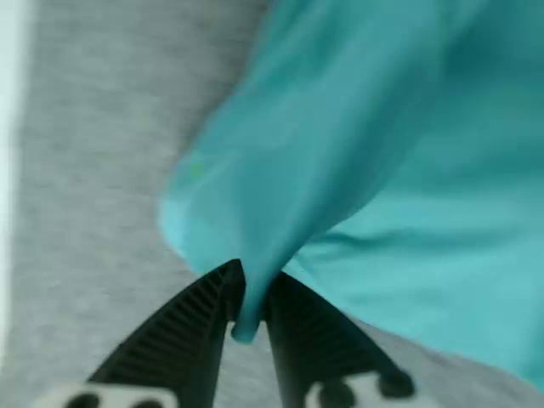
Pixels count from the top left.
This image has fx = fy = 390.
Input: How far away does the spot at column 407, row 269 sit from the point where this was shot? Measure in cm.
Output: Its depth is about 19.4 centimeters.
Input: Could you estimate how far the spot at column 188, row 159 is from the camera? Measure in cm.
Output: Roughly 21.9 centimeters.
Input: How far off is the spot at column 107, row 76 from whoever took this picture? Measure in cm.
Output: The spot at column 107, row 76 sits about 21.9 centimeters away.
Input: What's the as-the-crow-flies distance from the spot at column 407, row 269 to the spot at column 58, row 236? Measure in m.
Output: Best guess: 0.226 meters.
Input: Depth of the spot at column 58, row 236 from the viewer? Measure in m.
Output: 0.268 meters from the camera.
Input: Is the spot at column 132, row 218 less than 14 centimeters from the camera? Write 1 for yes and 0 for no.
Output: 0
